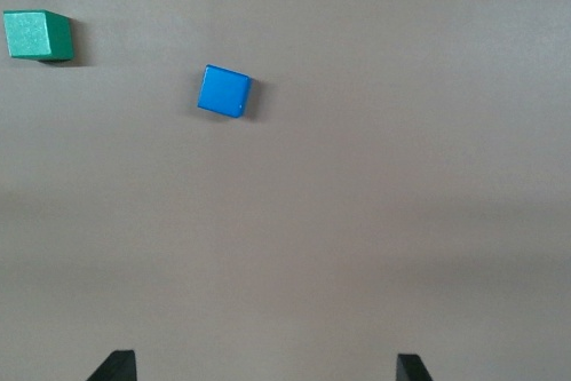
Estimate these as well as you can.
Suppose the blue block at 224,87 is to be moved into the green block at 39,34's column of the photo. Is the needed shift toward the right?
Answer: no
For the quickest grab of the green block at 39,34, should the gripper parked at the right or left edge of the picture be used?
Answer: left
